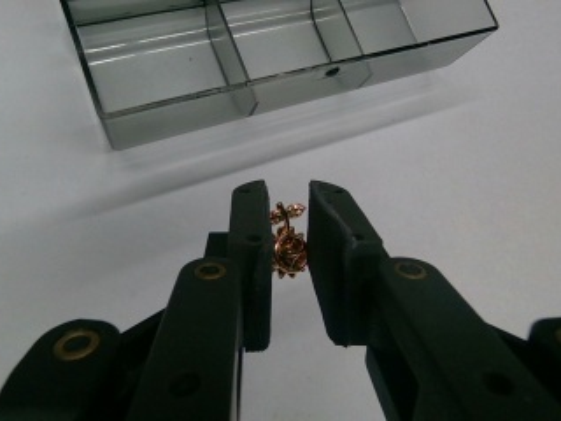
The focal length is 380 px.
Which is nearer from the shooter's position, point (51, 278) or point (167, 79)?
point (51, 278)

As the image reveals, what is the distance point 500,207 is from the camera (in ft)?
0.718

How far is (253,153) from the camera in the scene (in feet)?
0.594

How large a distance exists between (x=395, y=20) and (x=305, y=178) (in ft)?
0.373

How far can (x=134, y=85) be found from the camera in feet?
0.556

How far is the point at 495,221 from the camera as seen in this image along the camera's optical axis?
21.6cm

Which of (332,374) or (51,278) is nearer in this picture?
(51,278)

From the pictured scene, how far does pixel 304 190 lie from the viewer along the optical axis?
0.607 ft

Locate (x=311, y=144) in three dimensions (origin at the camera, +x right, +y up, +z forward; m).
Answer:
(0.015, 0.033, 0.191)

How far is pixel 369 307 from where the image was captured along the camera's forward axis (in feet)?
0.266

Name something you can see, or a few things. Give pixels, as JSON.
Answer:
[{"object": "small copper-coloured rose ornament", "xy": [288, 246]}]

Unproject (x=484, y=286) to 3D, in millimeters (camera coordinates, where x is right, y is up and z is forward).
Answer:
(107, -40, 205)

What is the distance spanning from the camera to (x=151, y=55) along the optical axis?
17.4 centimetres

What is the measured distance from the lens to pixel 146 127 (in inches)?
5.58

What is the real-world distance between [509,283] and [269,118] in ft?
0.512

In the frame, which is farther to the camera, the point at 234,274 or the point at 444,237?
the point at 444,237

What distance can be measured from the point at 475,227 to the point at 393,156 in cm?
6.0

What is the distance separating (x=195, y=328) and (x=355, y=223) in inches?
1.68
